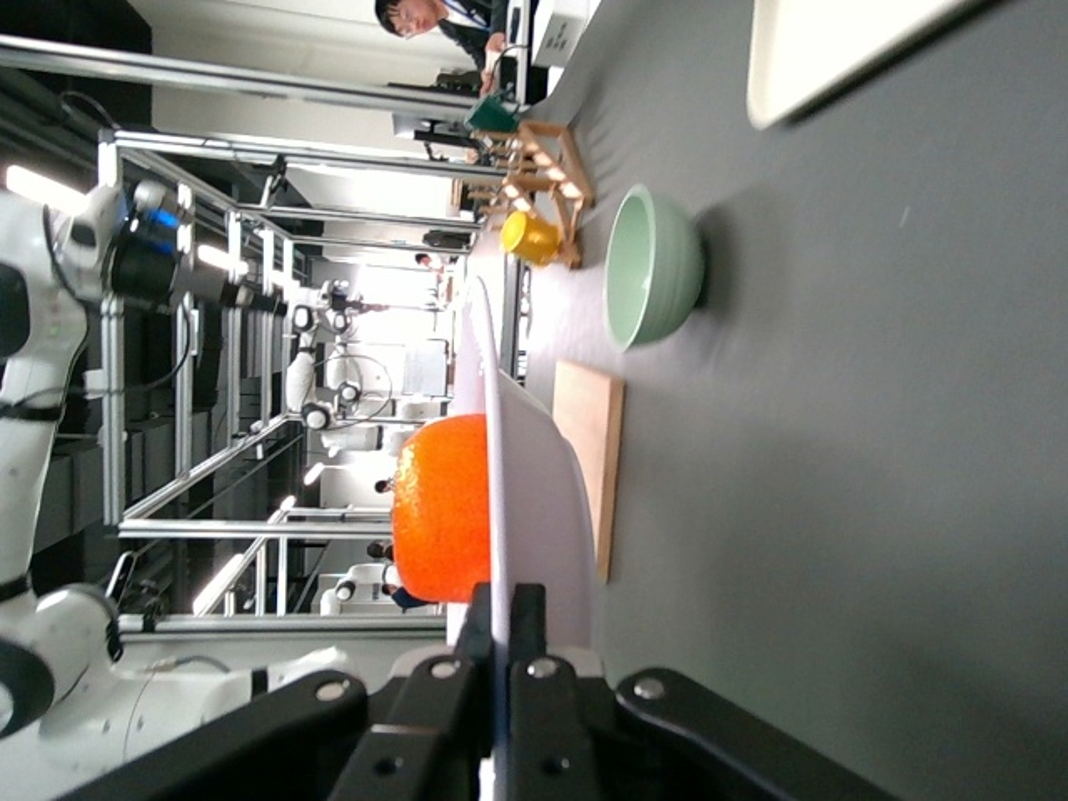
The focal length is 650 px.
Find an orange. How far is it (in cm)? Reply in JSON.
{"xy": [443, 474], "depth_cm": 20.2}
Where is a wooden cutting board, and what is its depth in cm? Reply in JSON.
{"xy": [588, 396], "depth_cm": 81.2}
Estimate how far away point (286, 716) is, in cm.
10.4
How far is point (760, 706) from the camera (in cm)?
40.1
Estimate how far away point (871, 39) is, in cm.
32.2
